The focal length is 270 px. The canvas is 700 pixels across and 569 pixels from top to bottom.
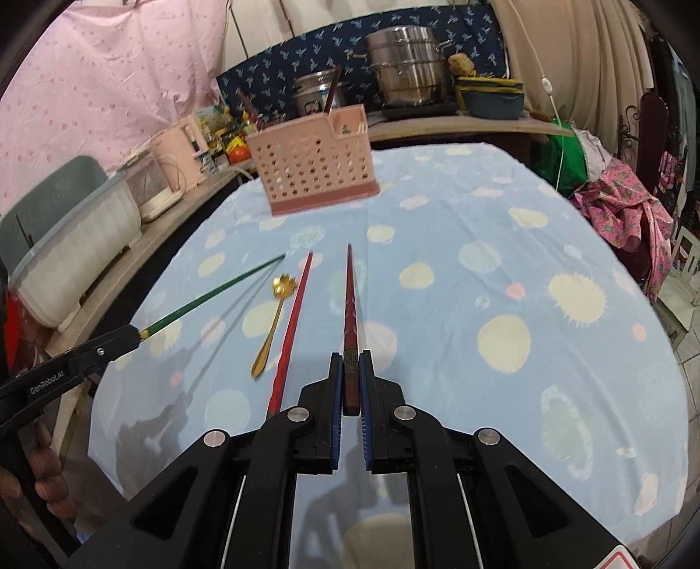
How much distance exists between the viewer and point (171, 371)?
234 mm

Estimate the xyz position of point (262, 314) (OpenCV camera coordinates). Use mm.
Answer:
(-91, 20, 265)

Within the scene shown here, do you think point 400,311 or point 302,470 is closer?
point 302,470

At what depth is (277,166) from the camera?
0.378m

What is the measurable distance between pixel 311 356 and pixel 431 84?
3.209ft

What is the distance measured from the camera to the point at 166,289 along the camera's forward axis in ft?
1.187

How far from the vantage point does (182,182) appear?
711mm

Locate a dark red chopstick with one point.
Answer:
(350, 302)

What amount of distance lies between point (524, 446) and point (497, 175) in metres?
0.417

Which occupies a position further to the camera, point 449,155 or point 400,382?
point 449,155

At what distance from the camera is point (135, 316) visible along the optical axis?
33.5cm

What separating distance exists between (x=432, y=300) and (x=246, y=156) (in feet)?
3.255

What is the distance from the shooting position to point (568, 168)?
2.084 feet

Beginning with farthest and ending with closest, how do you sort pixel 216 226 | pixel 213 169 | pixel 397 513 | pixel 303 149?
pixel 213 169
pixel 216 226
pixel 303 149
pixel 397 513

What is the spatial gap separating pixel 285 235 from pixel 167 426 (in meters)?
0.287

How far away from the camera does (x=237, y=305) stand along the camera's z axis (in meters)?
0.285

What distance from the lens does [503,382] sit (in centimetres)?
15.8

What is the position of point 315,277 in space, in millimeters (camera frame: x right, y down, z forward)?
(-38, -18, 286)
